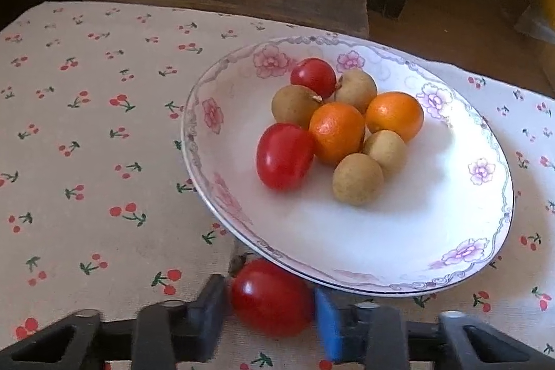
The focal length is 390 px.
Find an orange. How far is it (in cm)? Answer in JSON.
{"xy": [394, 111], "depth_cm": 21.9}
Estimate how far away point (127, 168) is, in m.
0.208
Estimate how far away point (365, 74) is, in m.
0.238
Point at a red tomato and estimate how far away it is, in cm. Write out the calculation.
Location: (269, 298)
Edge pixels: (257, 329), (287, 272)
Apparent size = sqrt((287 - 257)^2 + (329 - 272)^2) = 64 px
Actual size: about 2.5 cm
Depth = focal length * actual size / apparent size = 390 * 2.5 / 64 = 15.2 cm
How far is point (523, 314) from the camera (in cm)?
18.4
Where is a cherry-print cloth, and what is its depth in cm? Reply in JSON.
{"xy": [36, 194], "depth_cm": 18.6}
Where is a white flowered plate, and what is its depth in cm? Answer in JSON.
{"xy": [435, 224], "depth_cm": 20.4}
